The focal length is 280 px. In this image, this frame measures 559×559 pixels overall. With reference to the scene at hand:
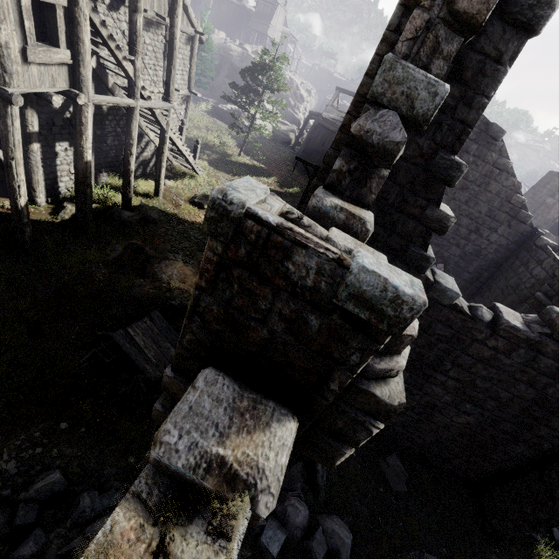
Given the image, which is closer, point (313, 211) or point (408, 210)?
point (313, 211)

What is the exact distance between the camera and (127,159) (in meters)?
12.1

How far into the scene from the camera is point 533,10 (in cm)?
434

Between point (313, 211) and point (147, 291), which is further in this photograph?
point (147, 291)

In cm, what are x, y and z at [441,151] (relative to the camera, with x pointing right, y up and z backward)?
(320, 253, -552)

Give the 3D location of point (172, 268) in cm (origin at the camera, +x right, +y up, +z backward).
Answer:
(-466, 48, -1218)

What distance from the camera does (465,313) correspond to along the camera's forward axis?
6879 mm

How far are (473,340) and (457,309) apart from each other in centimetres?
103

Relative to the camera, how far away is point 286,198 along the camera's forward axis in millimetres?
23016

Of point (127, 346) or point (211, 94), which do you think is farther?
point (211, 94)

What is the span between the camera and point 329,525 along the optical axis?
7.24 meters

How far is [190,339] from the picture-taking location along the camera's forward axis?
224 centimetres

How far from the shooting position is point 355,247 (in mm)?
2619

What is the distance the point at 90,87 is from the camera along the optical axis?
906 cm

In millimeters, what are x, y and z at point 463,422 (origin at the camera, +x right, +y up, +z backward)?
(5658, -4395, -8602)

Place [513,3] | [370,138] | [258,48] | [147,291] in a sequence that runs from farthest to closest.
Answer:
[258,48]
[147,291]
[513,3]
[370,138]

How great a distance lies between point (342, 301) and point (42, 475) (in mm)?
7955

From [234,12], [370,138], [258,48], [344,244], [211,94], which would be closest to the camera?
[344,244]

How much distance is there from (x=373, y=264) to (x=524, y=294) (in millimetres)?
14649

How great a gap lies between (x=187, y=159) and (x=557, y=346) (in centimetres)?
1796

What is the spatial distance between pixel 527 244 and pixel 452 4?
48.7ft

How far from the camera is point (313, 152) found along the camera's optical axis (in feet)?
98.1

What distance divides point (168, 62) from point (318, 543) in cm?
1748
